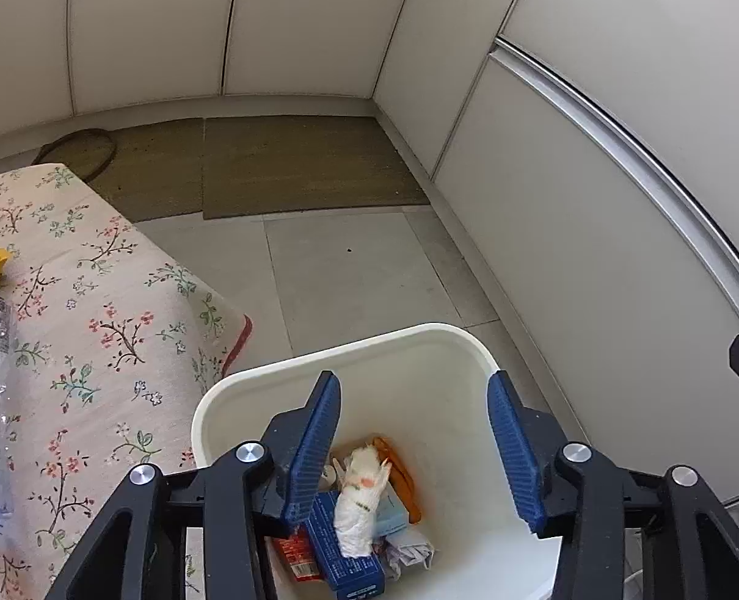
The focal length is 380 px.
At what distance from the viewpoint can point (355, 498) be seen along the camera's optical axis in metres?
0.344

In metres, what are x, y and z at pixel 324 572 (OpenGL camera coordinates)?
(-0.054, -0.270, -0.301)

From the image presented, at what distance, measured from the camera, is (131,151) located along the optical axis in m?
0.715

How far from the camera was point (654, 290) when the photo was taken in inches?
13.12

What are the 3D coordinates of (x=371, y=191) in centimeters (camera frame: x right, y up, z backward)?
(0.2, 23.8, -80.6)

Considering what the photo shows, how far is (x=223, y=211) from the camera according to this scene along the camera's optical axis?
0.674 m

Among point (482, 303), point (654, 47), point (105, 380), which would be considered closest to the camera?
point (105, 380)

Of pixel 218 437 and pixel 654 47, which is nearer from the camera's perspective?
pixel 218 437

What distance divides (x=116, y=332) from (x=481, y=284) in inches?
24.38

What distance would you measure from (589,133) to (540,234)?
6.50 inches

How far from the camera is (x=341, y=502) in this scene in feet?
1.127

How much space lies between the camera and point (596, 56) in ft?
1.094

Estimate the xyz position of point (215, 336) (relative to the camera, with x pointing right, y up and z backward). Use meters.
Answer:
(-0.145, -0.034, -0.332)

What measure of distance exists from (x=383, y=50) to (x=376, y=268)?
1.940 feet

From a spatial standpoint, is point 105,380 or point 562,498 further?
point 105,380

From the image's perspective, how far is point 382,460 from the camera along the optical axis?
1.403 ft

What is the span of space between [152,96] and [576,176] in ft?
2.988

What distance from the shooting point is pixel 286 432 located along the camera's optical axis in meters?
0.090

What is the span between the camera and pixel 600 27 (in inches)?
12.29

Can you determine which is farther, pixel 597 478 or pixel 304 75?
pixel 304 75

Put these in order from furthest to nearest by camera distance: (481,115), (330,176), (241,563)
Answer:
1. (330,176)
2. (481,115)
3. (241,563)

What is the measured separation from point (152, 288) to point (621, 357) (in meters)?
0.502

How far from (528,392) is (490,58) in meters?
0.571
